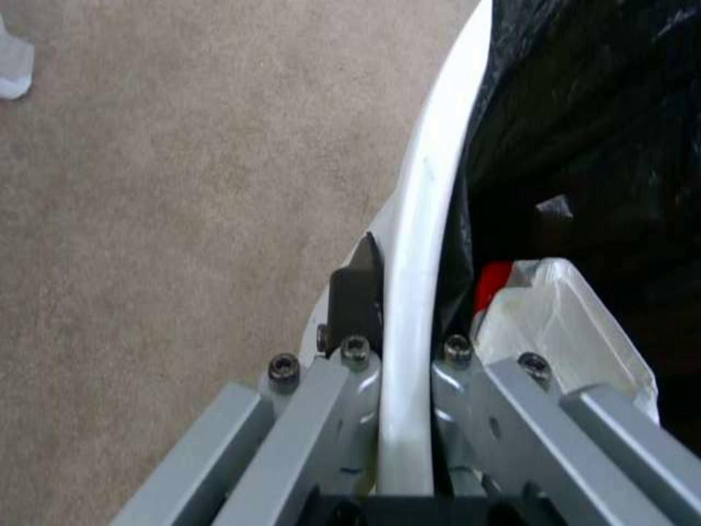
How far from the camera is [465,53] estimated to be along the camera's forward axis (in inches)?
4.47

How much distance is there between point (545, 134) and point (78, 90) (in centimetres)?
54.4

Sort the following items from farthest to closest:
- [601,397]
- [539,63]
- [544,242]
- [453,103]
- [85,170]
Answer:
[85,170]
[544,242]
[539,63]
[453,103]
[601,397]

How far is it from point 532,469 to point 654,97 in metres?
0.151

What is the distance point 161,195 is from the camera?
16.95 inches

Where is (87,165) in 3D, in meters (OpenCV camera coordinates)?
(-0.309, -0.086, 0.419)

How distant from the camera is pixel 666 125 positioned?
160mm

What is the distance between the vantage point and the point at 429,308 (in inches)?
3.97

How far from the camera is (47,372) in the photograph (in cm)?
32.7

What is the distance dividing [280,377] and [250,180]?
0.417 m

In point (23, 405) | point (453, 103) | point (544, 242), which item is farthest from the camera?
point (23, 405)

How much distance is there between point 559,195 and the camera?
0.610ft

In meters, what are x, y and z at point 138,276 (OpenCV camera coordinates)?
(-0.228, 0.011, 0.384)

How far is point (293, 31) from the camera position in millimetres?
635

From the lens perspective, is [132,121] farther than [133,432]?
Yes

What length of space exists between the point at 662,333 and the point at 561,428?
0.187 meters

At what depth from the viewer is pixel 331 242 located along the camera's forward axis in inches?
18.84

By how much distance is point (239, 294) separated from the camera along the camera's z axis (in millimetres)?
410

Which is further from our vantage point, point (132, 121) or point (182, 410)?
point (132, 121)

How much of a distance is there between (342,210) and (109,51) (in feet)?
1.203

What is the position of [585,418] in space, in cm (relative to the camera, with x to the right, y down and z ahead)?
(5.3, 2.6, 7.9)

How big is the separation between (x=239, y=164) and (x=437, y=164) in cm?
42.5
